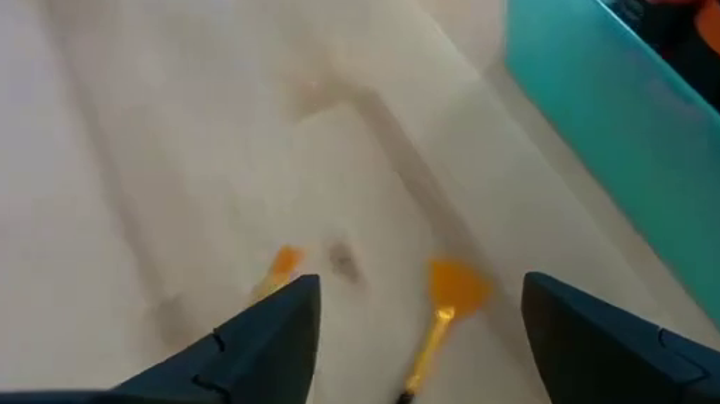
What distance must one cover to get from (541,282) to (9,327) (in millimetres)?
196

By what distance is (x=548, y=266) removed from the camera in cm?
16.7

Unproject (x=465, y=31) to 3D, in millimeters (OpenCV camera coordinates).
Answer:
(51, -82, 220)

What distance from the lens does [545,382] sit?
0.303 ft

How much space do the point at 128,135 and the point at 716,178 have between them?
0.739 ft

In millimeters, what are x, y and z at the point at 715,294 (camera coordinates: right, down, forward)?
(118, 31, 143)

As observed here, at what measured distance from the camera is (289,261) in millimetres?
180

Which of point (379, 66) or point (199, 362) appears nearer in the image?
point (199, 362)

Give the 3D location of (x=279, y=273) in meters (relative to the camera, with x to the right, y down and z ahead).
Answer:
(-0.031, 0.028, 0.178)

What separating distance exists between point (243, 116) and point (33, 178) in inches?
3.78

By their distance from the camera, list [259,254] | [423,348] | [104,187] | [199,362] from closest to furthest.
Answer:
[199,362] < [423,348] < [259,254] < [104,187]

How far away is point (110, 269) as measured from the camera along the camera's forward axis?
187 mm

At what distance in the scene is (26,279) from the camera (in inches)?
7.46

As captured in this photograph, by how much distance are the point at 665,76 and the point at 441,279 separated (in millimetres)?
96

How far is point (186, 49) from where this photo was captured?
0.233m

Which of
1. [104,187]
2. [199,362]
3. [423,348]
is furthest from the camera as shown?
[104,187]

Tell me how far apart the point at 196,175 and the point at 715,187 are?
188 mm

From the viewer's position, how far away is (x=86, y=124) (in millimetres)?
220

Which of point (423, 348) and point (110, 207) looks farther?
point (110, 207)

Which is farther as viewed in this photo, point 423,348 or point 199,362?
point 423,348

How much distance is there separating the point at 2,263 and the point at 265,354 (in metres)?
0.182

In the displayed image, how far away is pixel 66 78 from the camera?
234 millimetres

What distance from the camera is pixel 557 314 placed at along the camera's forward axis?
88 mm
